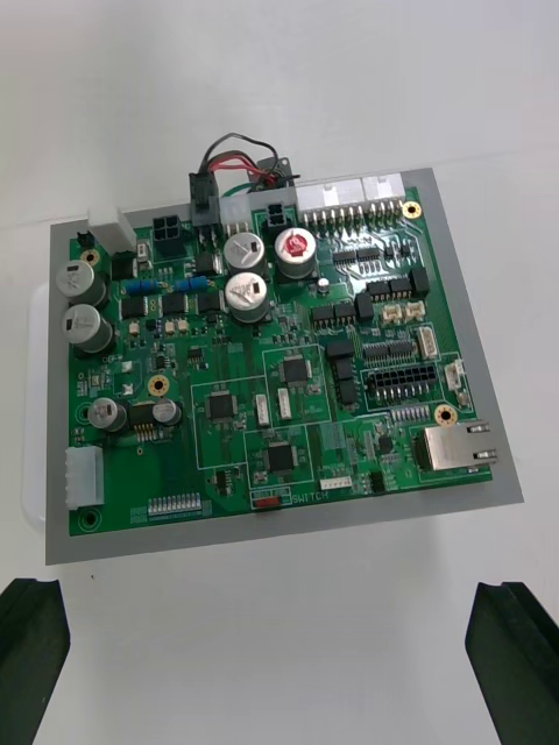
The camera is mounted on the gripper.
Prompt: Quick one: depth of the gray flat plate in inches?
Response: 7.0 inches

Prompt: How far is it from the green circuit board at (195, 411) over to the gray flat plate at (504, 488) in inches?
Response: 5.1 inches

